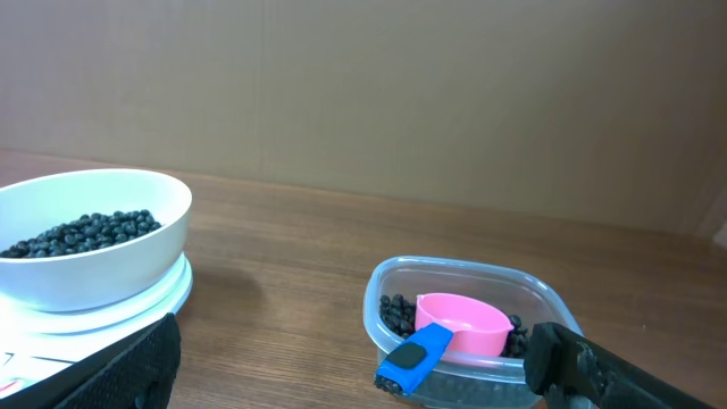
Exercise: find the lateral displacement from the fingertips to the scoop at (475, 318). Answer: right by 0.097 m
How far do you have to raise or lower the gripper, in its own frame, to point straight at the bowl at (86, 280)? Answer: down by 0.086 m
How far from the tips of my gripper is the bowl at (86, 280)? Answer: 0.256 m
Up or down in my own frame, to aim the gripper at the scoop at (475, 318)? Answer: down
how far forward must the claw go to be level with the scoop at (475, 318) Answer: 0.173 m
